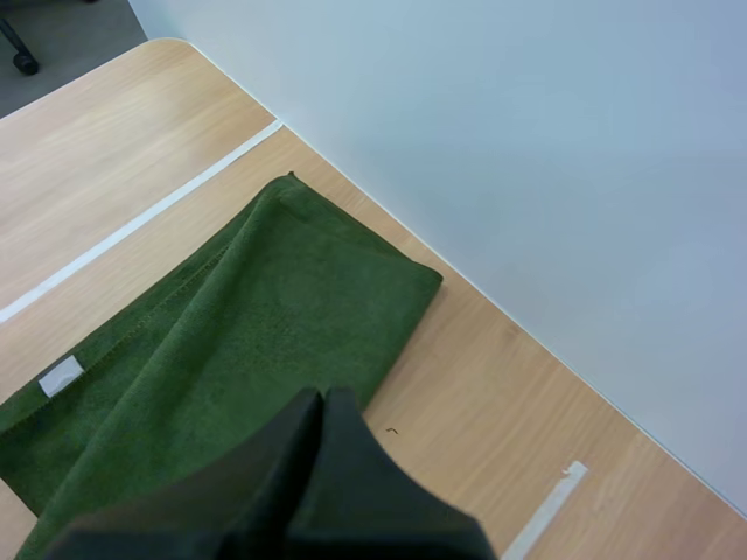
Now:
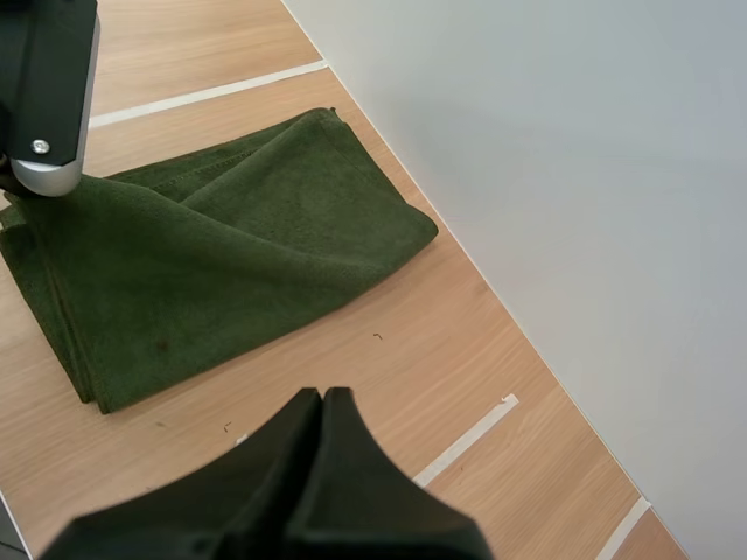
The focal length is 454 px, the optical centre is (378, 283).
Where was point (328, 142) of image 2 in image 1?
[294, 217]
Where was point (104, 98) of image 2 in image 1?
[66, 247]
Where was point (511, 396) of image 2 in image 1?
[576, 464]
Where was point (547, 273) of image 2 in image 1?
[580, 312]
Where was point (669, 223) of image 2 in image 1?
[713, 249]
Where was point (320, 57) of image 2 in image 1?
[273, 118]
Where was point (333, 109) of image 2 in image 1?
[291, 173]
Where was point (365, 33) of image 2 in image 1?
[299, 84]
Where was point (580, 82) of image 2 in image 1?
[528, 90]
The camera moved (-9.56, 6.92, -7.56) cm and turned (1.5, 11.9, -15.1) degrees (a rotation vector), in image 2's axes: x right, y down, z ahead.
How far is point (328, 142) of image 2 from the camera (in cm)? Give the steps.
Match in image 1: (294, 217)
Lens distortion: small
Corrected for the turn = (294, 217) rotated by (-1.5, -11.9, 15.1) degrees = (213, 192)
Shift in x = 213 − 328 = -115 px
Pixels from centre = 213 − 378 = -165 px
Depth = (focal length × move right − pixels from centre × move ahead) / shift = (454 × (-9.56) − (-165) × (-7.56)) / (-115) = (-4340.24 − 1247.4) / (-115) = -5587.64 / (-115) = 48.6 cm
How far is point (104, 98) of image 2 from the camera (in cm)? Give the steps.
Match in image 1: (66, 247)
Lens distortion: small
Corrected for the turn = (66, 247) rotated by (-1.5, -11.9, 15.1) degrees = (-71, 145)
Shift in x = -71 − 104 = -175 px
Pixels from centre = -71 − 378 = -449 px
Depth = (focal length × move right − pixels from centre × move ahead) / shift = (454 × (-9.56) − (-449) × (-7.56)) / (-175) = (-4340.24 − 3394.44) / (-175) = -7734.68 / (-175) = 44.2 cm
